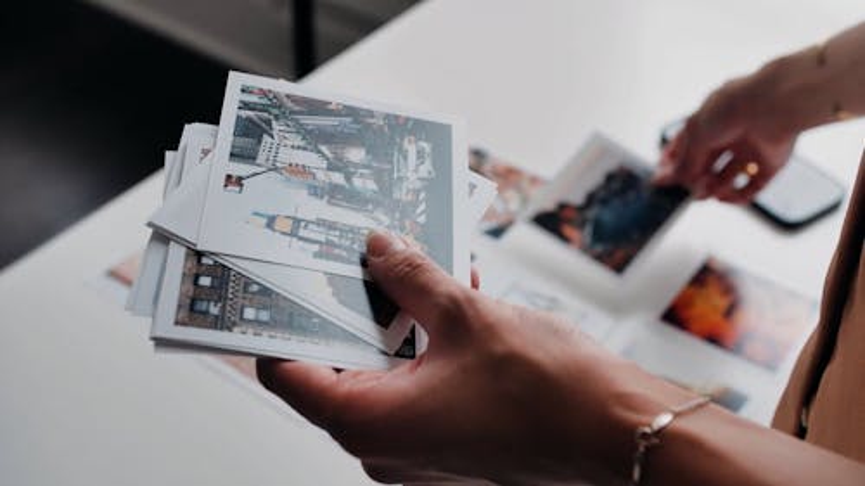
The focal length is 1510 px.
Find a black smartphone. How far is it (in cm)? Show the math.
Position in the image: (789, 191)
Opposite edges: (661, 137), (836, 208)
Span in the image = √((836 − 661)² + (208 − 137)²) = 189 px
Physical span ≈ 12.1 cm
Distance = focal length × physical span ÷ span in the image = 1510 × 12.1 ÷ 189 = 96.7 cm
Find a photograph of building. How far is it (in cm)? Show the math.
Position in the image: (251, 308)
Opposite edges: (180, 284), (412, 357)
Span in the image = √((412 − 180)² + (357 − 284)²) = 243 px
Physical span ≈ 10.3 cm
Distance = focal length × physical span ÷ span in the image = 1510 × 10.3 ÷ 243 = 64.0 cm
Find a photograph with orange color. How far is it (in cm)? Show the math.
Position in the image: (741, 313)
Opposite edges: (677, 296), (808, 329)
Span in the image = √((808 − 677)² + (329 − 296)²) = 135 px
Physical span ≈ 8.0 cm
Distance = focal length × physical span ÷ span in the image = 1510 × 8.0 ÷ 135 = 89.5 cm
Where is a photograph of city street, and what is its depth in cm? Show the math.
Position in the image: (327, 180)
Opposite edges: (213, 177), (452, 187)
Span in the image = √((452 − 213)² + (187 − 177)²) = 239 px
Physical span ≈ 11.2 cm
Distance = focal length × physical span ÷ span in the image = 1510 × 11.2 ÷ 239 = 70.8 cm
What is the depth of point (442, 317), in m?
0.623
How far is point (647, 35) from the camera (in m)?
1.106
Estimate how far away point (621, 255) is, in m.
0.914
